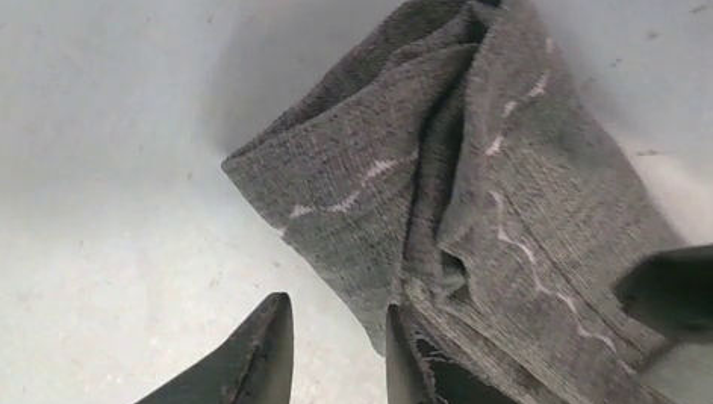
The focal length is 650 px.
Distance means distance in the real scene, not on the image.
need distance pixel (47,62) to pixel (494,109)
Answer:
About 11 centimetres.
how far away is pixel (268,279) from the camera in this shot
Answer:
About 18 centimetres.
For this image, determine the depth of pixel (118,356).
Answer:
About 17 centimetres.
